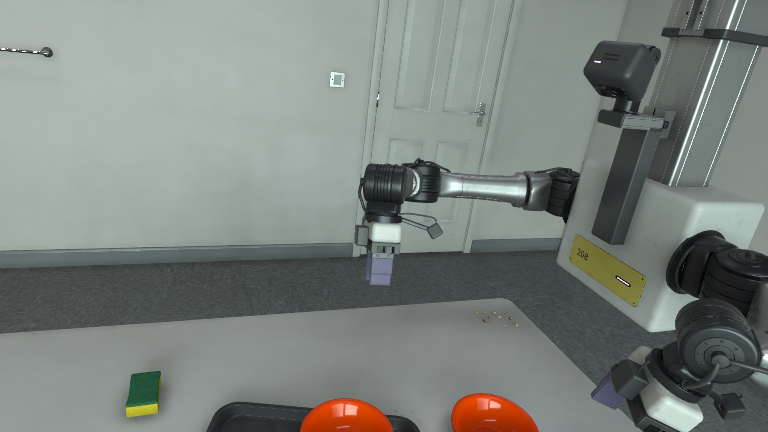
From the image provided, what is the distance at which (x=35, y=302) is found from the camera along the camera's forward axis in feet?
7.41

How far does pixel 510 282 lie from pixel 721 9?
2.42 m

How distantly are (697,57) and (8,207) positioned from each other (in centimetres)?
298.1

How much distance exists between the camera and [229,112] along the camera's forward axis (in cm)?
256.0

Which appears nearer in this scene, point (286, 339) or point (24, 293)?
point (286, 339)

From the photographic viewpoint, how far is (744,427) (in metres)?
2.04

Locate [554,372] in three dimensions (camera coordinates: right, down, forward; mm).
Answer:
(384, 352, 1042)

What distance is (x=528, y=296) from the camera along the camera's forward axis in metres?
2.91

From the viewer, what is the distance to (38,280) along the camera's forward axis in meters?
2.43

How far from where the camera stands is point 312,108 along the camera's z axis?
268.9 cm

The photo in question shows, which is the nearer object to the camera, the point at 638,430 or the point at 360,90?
the point at 638,430

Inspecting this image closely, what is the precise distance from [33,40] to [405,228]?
2258 mm

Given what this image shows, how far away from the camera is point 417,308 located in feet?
4.01

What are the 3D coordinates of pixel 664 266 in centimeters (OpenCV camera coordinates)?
(52.4, 9.4, 86.4)

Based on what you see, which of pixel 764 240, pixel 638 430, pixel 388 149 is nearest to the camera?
pixel 638 430

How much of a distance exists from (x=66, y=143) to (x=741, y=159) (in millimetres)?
3473

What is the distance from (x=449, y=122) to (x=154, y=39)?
173.4 centimetres

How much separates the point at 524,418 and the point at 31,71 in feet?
8.57

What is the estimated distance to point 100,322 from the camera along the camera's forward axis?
2.18 m

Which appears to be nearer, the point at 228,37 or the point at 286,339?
the point at 286,339

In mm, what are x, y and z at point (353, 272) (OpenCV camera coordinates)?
(-193, 358, 2928)

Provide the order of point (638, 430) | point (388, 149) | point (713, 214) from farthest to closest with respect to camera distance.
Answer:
point (388, 149)
point (638, 430)
point (713, 214)

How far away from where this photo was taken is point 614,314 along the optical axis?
2.83 m
